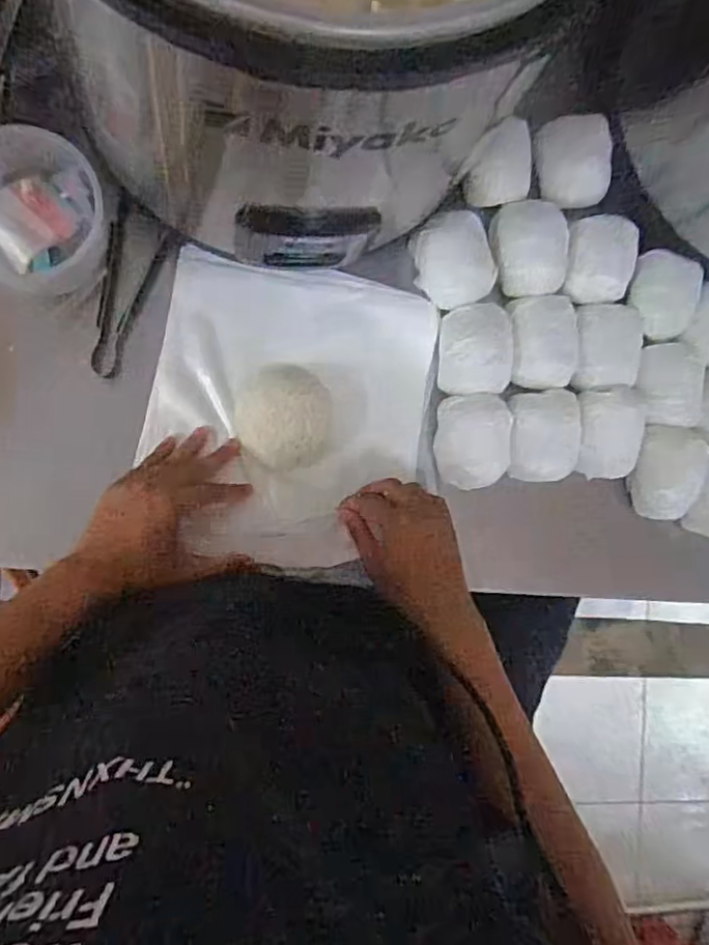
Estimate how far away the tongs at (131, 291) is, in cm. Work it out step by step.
Opposite edges: (139, 203), (107, 380)
Real size ≈ 16.3 cm
Size in pixels = √((139 - 107)² + (380 - 203)²) = 180 px
Focal length ≈ 620 px
Depth = focal length × real size / size in pixels = 620 × 16.3 / 180 = 56.1 cm
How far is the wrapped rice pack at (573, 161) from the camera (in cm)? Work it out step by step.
Opposite edges: (573, 114), (573, 209)
Real size ≈ 9.7 cm
Size in pixels = 209 - 114 = 95 px
Depth = focal length × real size / size in pixels = 620 × 9.7 / 95 = 63.3 cm
